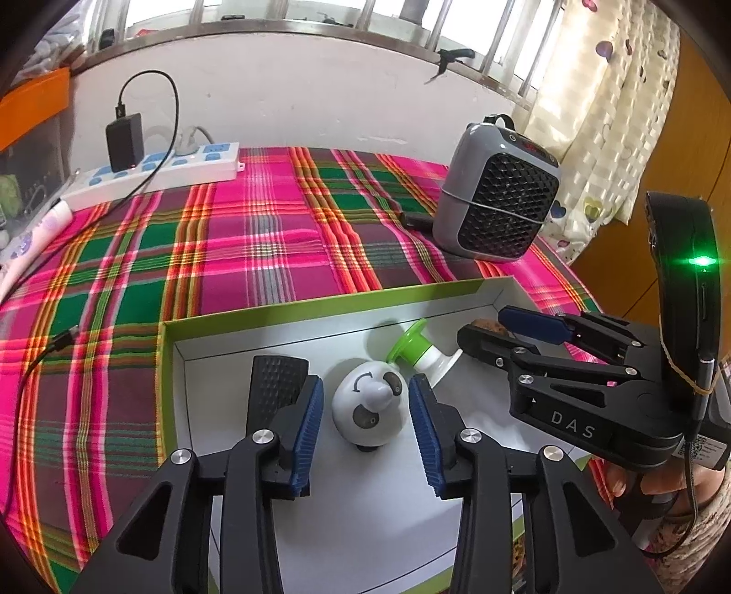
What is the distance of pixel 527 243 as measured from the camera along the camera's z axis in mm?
249

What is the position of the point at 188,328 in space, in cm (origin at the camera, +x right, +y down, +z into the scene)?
(-8.6, 0.9, 11.8)

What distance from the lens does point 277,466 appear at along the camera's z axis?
0.07 m

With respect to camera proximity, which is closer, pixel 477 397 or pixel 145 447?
pixel 145 447

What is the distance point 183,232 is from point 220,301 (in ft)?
0.31

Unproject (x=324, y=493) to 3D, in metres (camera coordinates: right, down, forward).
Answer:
(-0.019, 0.086, 0.112)

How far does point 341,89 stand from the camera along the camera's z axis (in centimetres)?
37.0

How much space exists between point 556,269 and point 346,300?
0.33 m

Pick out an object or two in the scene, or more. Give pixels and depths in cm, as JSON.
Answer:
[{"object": "white power strip", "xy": [205, 169], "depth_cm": 24.6}]

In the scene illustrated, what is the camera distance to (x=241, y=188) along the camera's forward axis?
0.866ft

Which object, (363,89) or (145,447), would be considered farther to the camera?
(363,89)

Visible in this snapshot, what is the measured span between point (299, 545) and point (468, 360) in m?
0.15

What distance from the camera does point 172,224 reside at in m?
0.20

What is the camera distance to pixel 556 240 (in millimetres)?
644

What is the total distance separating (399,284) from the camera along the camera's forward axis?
0.712 ft

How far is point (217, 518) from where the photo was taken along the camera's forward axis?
8.8cm

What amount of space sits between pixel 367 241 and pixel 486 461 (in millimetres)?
208

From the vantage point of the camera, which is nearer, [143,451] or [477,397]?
[143,451]
